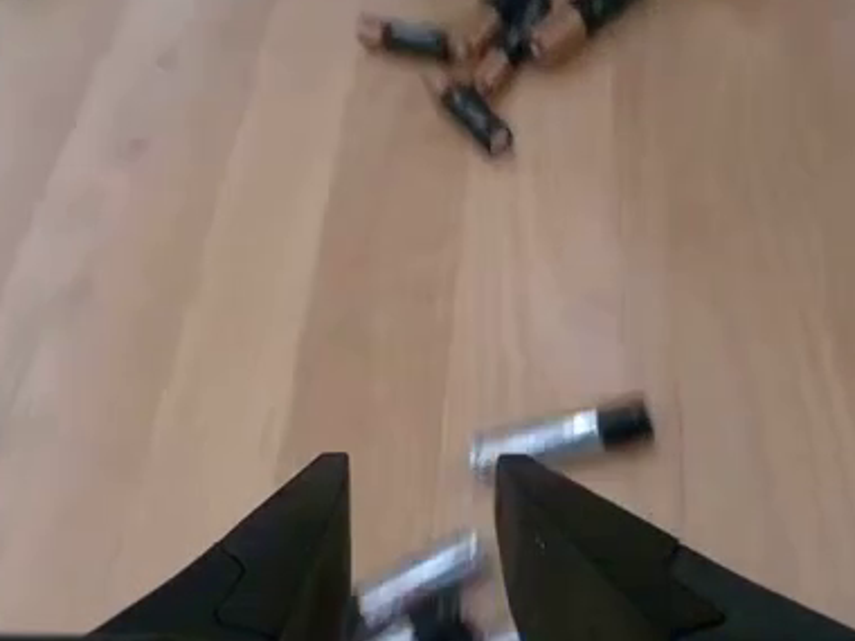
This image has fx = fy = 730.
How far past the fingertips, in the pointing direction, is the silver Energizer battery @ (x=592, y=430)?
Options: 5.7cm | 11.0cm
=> 5.7cm
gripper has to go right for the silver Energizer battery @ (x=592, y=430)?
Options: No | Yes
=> Yes
